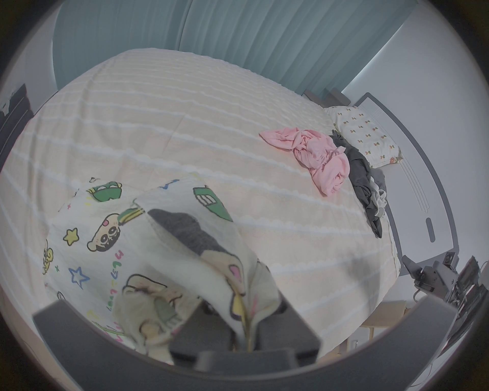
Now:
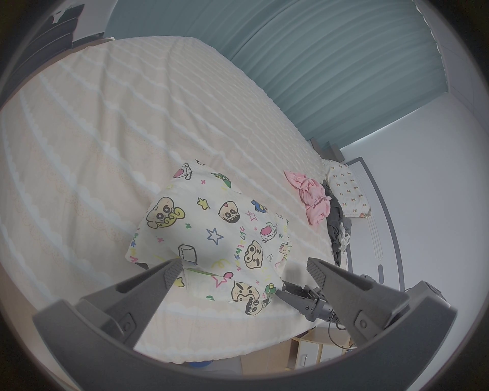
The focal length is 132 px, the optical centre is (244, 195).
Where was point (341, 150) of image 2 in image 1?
[343, 92]
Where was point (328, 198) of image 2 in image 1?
[342, 150]
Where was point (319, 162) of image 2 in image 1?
[321, 112]
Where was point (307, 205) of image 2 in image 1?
[311, 169]
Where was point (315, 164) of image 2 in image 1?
[316, 115]
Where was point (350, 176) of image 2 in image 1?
[363, 118]
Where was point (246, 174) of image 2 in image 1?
[175, 161]
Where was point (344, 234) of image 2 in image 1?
[379, 192]
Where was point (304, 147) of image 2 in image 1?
[295, 100]
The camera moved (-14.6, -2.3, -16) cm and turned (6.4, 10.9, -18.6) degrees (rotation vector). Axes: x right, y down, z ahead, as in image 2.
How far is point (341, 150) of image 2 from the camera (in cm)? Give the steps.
Match in image 1: (343, 92)
Lens distortion: too large to triangulate
Depth by eye ≈ 151.6 cm
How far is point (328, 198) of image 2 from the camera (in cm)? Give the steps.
Match in image 1: (342, 150)
Lens distortion: too large to triangulate
Depth by eye ≈ 55.8 cm
